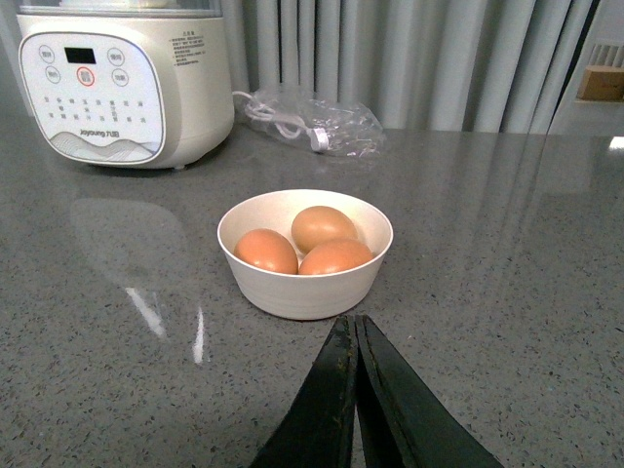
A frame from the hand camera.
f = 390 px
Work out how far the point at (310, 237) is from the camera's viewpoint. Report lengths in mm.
~287 mm
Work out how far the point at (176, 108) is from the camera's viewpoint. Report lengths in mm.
~419 mm
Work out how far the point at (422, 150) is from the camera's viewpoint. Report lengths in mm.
~587 mm
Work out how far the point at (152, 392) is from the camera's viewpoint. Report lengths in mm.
~205 mm
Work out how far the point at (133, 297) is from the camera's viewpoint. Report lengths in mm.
~273 mm
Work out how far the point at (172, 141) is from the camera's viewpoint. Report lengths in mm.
~432 mm
